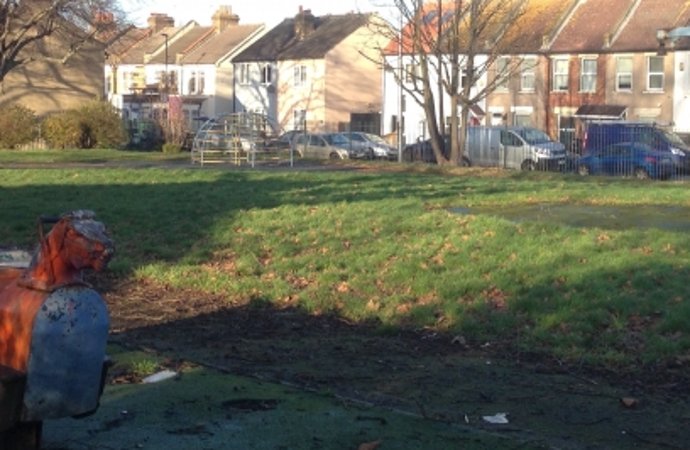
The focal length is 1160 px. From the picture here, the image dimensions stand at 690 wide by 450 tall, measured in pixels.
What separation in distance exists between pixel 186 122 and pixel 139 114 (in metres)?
17.6

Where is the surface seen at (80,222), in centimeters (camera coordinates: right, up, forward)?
(-123, 1, 542)

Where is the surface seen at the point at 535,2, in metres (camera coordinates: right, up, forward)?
(10.33, 12.07, 62.15)

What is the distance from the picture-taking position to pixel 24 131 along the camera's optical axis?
49807 millimetres

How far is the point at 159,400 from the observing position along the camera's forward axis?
7.51 metres

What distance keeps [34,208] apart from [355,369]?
34.8ft

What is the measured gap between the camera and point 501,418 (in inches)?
289

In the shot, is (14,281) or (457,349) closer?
(14,281)

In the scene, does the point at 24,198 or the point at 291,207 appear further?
the point at 24,198

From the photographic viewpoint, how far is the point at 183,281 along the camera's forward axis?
1234 cm

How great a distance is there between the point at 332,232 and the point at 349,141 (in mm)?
35350

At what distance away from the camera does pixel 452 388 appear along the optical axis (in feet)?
26.6

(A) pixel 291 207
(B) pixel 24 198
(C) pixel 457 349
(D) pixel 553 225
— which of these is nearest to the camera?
(C) pixel 457 349

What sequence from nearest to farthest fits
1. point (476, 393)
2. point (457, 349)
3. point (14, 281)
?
1. point (14, 281)
2. point (476, 393)
3. point (457, 349)

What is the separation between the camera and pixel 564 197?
67.0 ft

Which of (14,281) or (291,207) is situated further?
(291,207)

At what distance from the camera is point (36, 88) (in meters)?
60.6

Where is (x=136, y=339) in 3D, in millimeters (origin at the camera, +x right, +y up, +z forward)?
(-1737, -946, 9755)

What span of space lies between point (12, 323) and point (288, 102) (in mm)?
65750

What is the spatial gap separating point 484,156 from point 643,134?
6.65 m

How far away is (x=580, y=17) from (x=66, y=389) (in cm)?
5619

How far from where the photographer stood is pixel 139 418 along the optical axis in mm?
7058

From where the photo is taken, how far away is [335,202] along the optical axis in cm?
1755
